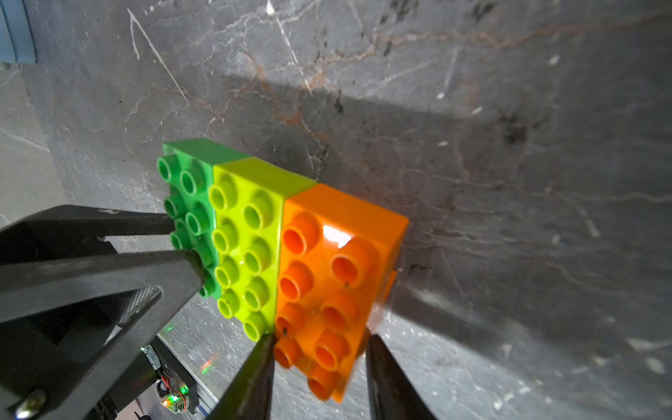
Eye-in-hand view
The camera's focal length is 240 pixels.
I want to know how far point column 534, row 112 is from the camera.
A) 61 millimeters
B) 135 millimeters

A)

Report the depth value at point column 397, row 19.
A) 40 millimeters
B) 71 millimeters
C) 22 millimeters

B)

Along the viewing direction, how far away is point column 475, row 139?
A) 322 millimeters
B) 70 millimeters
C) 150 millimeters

B)

